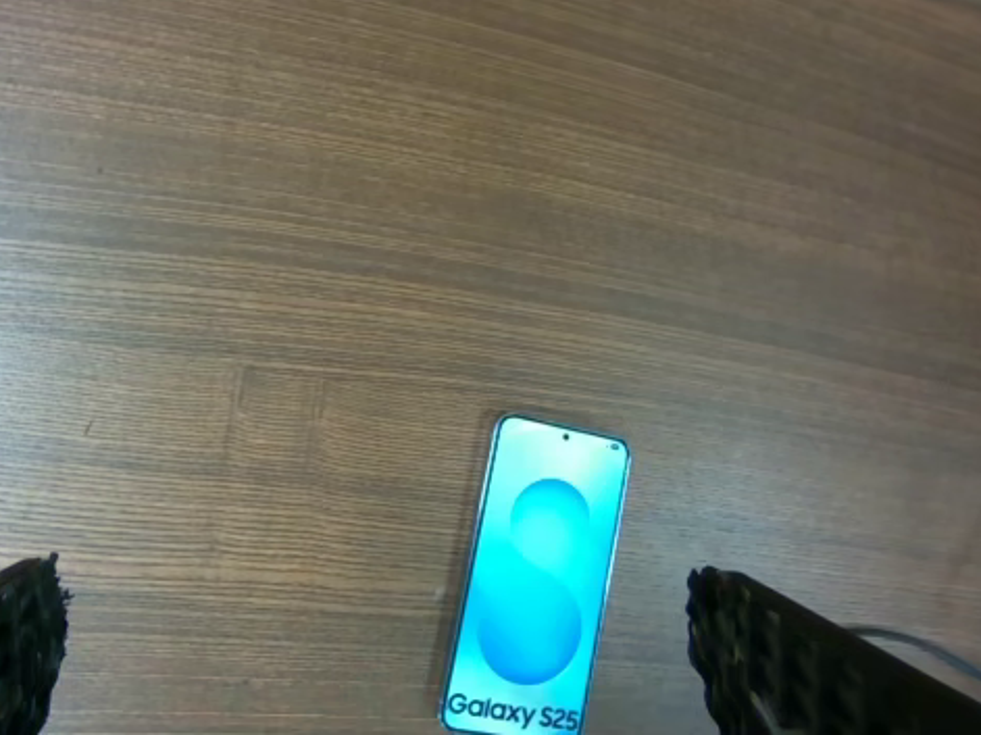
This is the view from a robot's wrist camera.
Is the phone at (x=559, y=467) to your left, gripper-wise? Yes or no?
No
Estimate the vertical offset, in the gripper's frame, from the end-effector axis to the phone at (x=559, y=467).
Down: 114 millimetres
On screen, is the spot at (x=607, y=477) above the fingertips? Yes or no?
Yes
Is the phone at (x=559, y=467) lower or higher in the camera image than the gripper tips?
Higher
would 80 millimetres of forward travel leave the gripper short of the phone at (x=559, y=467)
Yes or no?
Yes
